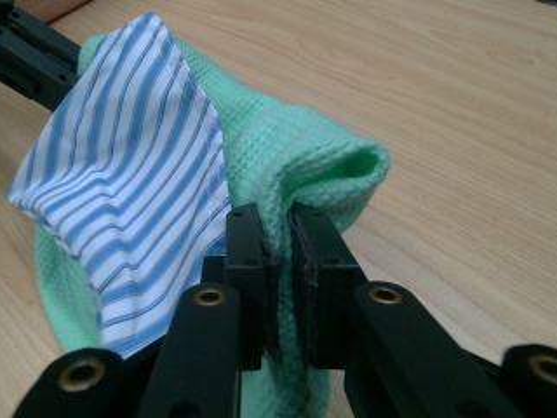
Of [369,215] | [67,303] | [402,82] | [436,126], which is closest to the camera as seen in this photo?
[67,303]

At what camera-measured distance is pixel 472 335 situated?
0.158 meters

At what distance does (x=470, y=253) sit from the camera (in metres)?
0.178

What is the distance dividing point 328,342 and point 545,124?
0.213 m

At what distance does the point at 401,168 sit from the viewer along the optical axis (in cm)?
20.6

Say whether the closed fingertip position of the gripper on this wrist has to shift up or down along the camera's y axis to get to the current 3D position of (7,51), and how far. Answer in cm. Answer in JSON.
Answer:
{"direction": "up", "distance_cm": 6.8}

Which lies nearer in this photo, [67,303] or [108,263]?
[108,263]

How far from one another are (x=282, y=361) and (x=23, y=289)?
14.3cm

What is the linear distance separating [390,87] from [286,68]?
0.068 metres

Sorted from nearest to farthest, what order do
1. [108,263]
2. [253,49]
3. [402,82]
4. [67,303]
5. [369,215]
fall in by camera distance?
[108,263] < [67,303] < [369,215] < [402,82] < [253,49]

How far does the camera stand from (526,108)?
0.754 ft

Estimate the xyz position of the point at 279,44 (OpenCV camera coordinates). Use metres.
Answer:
(0.000, -0.118, 0.273)

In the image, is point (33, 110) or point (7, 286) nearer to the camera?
point (7, 286)

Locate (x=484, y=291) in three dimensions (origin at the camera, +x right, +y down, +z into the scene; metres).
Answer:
(0.086, 0.035, 0.168)

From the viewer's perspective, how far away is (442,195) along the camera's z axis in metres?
0.196

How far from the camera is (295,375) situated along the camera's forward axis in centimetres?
8.7

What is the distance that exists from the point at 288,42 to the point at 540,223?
0.191 m

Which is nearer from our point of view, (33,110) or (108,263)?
(108,263)

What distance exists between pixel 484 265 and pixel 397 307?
0.419 ft

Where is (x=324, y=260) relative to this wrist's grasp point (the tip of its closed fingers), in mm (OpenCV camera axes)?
(11, 4, -36)

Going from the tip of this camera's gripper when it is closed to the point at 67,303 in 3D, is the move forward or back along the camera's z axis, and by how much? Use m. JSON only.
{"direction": "forward", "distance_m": 0.045}

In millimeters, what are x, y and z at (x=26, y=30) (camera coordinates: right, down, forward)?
(-103, -73, 145)

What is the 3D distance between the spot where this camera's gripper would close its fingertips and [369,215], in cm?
9.0

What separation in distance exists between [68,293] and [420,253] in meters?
0.159

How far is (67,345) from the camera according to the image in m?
0.145

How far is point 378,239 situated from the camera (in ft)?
0.596

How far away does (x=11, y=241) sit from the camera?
18.0 cm
